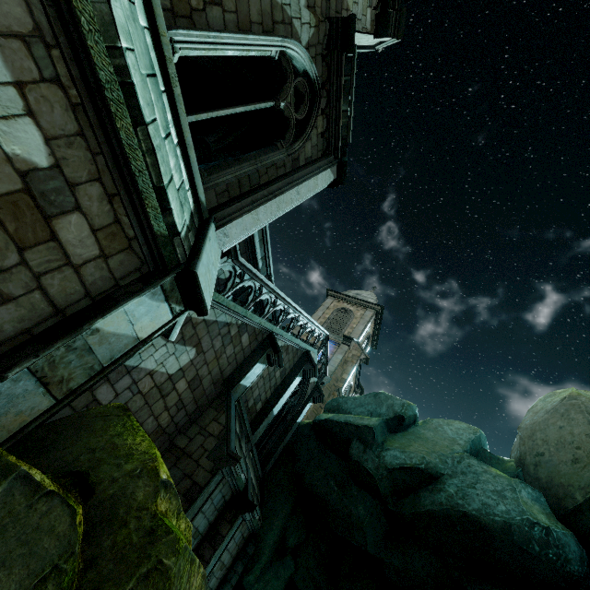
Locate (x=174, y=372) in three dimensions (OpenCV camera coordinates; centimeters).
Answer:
(-282, 183, 691)

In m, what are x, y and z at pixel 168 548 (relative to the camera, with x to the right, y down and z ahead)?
(-1.14, 2.29, 2.66)

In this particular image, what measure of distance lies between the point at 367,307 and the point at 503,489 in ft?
65.6

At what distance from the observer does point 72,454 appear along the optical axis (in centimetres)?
331

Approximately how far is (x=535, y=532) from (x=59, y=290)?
1139 cm

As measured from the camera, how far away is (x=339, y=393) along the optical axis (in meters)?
20.7

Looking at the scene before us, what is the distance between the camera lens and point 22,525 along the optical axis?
2.16 meters

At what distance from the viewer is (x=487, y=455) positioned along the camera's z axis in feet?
34.4

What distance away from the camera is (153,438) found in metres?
6.96

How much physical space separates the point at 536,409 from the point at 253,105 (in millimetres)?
12912

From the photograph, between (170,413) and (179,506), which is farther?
(170,413)

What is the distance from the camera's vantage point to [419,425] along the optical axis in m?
11.7

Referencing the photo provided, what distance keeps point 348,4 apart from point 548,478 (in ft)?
45.7

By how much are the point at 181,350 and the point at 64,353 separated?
3.89 metres

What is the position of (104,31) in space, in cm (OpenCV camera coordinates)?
(-171, -237, 266)

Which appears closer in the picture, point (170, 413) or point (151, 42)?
point (151, 42)

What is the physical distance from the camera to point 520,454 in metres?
9.64

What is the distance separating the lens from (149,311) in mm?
3795

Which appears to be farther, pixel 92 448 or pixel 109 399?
pixel 109 399

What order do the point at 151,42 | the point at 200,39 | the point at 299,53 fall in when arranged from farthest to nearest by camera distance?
1. the point at 299,53
2. the point at 200,39
3. the point at 151,42

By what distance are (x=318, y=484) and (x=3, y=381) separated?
12.1m

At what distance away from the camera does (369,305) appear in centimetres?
2791

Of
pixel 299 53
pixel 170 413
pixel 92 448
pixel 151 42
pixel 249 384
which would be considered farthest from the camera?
pixel 249 384
